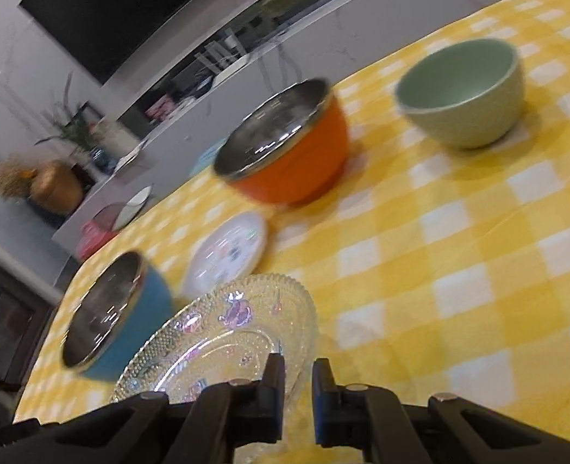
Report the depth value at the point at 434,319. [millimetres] ~205 mm.
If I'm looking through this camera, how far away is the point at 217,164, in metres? ~0.374 m.
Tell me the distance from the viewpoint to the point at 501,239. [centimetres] ~20.8 cm.
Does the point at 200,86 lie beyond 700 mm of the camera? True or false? True.
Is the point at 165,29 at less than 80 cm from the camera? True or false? False.
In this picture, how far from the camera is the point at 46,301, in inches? ~96.3 in.
